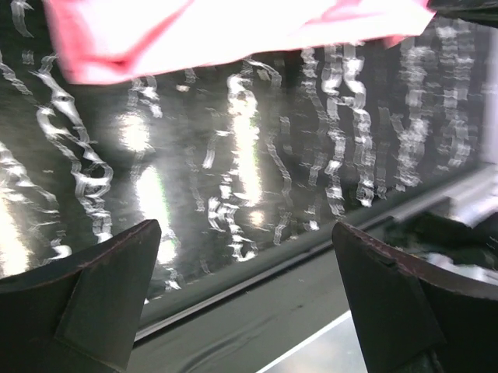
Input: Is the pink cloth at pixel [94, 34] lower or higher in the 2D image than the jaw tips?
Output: Higher
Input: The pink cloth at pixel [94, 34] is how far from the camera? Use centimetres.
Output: About 21.9 cm
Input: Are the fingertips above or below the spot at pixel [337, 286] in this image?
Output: Above
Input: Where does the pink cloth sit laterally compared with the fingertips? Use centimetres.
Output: Left 11.3 cm
